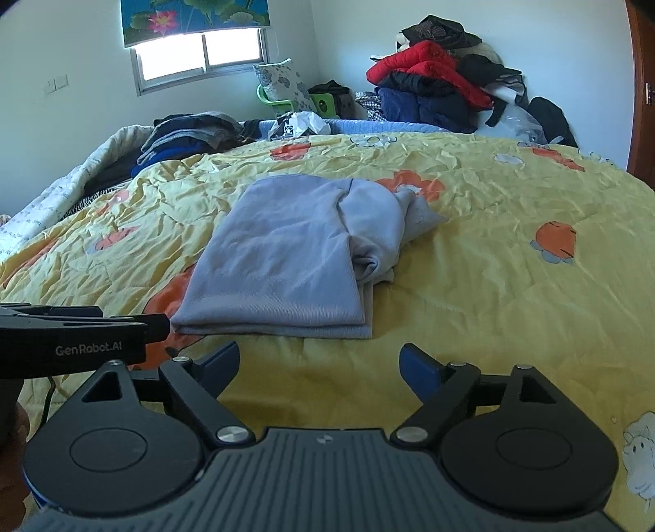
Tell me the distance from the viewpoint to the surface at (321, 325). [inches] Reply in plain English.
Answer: The surface at (321, 325) has a depth from the camera of 7.5 in.
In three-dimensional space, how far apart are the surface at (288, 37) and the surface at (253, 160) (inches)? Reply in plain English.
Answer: The real-world distance between the surface at (288, 37) and the surface at (253, 160) is approximately 93.6 in.
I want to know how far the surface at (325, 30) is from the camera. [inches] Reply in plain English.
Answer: In this image, the depth of the surface at (325, 30) is roughly 84.5 in.
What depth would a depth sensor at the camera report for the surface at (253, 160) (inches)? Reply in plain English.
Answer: The camera depth at the surface at (253, 160) is 24.2 in.
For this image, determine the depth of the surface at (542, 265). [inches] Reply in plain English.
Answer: The surface at (542, 265) has a depth from the camera of 8.7 in.
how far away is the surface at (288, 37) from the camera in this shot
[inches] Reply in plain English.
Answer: The surface at (288, 37) has a depth from the camera of 82.8 in.
